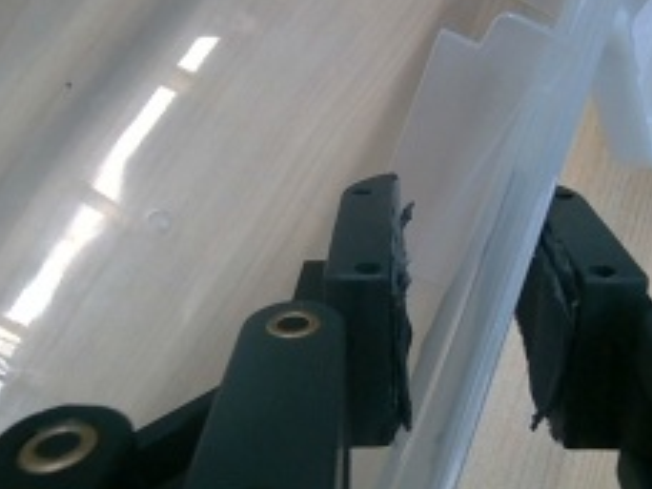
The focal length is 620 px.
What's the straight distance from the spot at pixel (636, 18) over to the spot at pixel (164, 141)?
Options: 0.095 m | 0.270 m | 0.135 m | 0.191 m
0.135 m
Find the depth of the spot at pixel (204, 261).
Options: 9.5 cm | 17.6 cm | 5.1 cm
17.6 cm
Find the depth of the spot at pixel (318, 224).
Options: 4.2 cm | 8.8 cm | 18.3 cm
18.3 cm
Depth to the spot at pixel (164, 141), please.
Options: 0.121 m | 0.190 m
0.190 m
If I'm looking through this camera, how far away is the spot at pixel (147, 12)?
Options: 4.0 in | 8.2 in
8.2 in
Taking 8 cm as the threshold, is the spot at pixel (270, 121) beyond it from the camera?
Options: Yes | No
Yes
